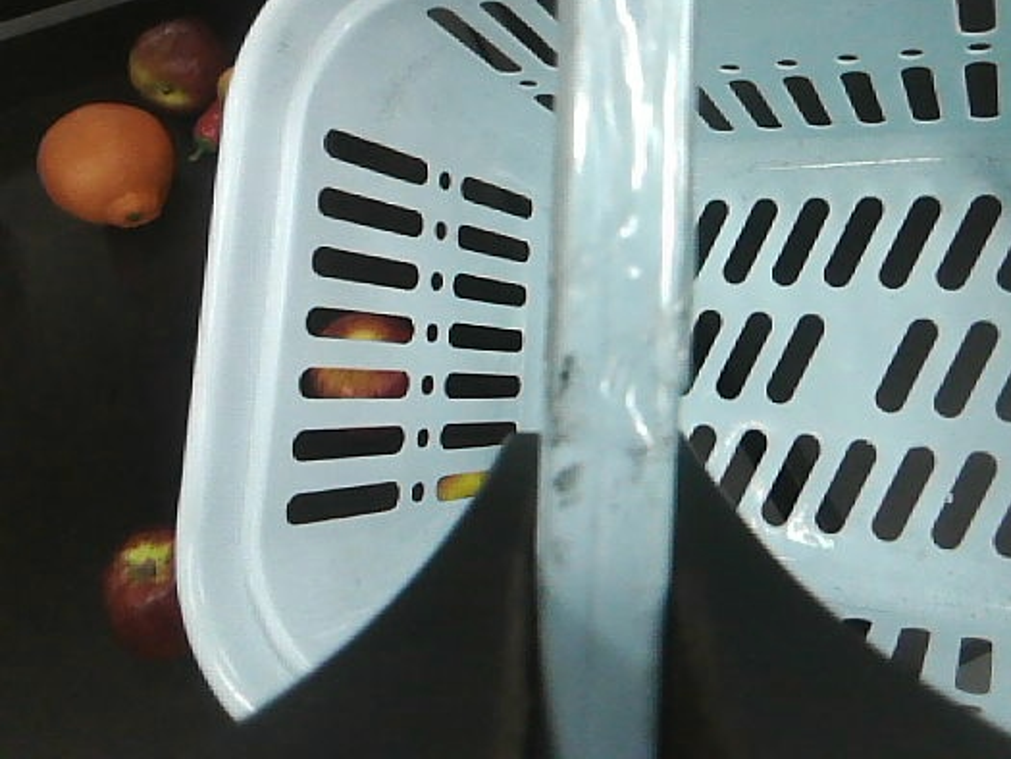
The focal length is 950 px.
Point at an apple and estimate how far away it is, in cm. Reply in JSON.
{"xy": [139, 580], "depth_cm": 52.1}
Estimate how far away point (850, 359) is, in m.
0.325
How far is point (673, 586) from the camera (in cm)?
8.4
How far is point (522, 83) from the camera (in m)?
0.305
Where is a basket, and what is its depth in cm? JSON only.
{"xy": [956, 401], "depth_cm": 30.9}
